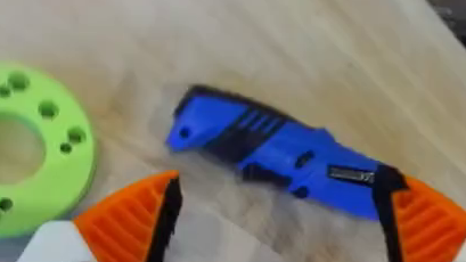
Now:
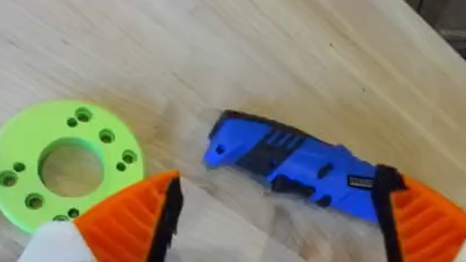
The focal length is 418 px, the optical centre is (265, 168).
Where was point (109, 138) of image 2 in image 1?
[52, 112]
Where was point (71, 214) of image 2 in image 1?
[2, 205]
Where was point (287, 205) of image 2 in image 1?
[260, 195]
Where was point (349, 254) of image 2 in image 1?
[326, 246]
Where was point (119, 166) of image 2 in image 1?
[63, 148]
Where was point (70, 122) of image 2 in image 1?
[1, 91]
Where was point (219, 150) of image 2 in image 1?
[184, 133]
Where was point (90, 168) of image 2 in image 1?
[26, 148]
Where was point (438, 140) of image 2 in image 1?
[424, 124]
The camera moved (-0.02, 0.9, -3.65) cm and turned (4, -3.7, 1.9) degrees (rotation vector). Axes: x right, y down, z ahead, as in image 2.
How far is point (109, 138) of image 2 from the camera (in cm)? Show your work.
Match in image 1: (52, 112)
Lens distortion: small
With the camera's turn undone = (52, 112) rotated by (-4, 3.7, -1.9) degrees = (85, 149)
Disparity in x = 85 - 109 = -24 px
Pixels from centre = 85 - 265 = -180 px
Depth = (focal length * move right - pixels from centre * move ahead) / disparity = (418 * (-0.02) - (-180) * (-3.65)) / (-24) = (-8.36 - 657) / (-24) = -665.36 / (-24) = 27.7 cm
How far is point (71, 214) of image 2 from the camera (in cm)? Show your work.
Match in image 1: (2, 205)
Lens distortion: small
With the camera's turn undone = (2, 205) rotated by (-4, 3.7, -1.9) degrees = (38, 241)
Disparity in x = 38 - 71 = -33 px
Pixels from centre = 38 - 265 = -227 px
Depth = (focal length * move right - pixels from centre * move ahead) / disparity = (418 * (-0.02) - (-227) * (-3.65)) / (-33) = (-8.36 - 828.55) / (-33) = -836.91 / (-33) = 25.4 cm
